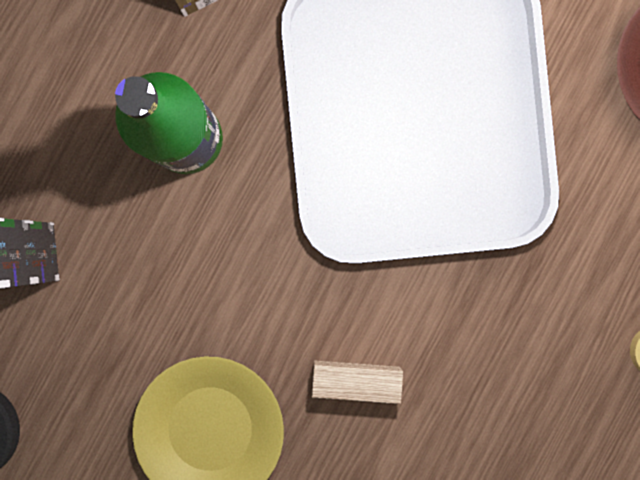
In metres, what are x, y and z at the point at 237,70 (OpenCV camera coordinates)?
(-0.087, -0.179, 1.072)

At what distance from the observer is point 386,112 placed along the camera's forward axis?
1069 millimetres

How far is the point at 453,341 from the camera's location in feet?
3.511

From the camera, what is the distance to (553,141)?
1036mm

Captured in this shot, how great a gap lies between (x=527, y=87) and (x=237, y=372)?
0.425 meters

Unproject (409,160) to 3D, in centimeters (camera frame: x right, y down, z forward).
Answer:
(9.4, -8.3, 106.8)

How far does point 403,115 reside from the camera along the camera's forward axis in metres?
1.069

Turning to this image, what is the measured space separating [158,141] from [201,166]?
0.590 feet

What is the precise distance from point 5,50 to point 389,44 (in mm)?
404

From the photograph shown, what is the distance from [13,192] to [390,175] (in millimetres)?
397

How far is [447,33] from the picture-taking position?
106.9cm

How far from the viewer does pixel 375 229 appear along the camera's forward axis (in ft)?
3.503

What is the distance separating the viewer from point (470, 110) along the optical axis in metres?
1.069

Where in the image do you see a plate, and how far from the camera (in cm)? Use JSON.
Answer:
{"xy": [208, 423], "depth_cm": 106.6}

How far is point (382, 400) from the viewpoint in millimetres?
1027
